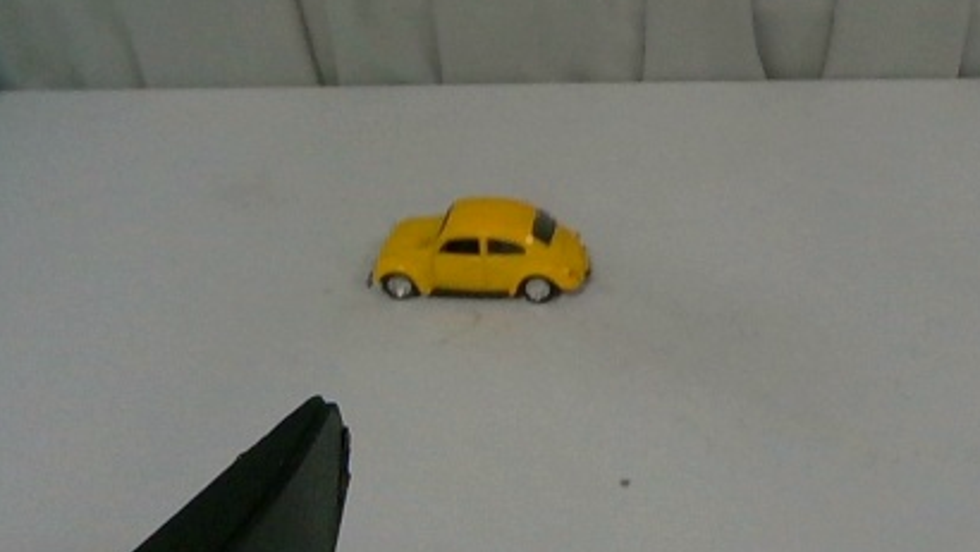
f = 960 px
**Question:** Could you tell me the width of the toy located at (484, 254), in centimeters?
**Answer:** About 5.0 centimeters across.

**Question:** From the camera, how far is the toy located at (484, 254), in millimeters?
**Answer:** The depth is 479 millimeters.

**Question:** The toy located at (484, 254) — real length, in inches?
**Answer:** I'd put the toy located at (484, 254) at 4.2 inches.

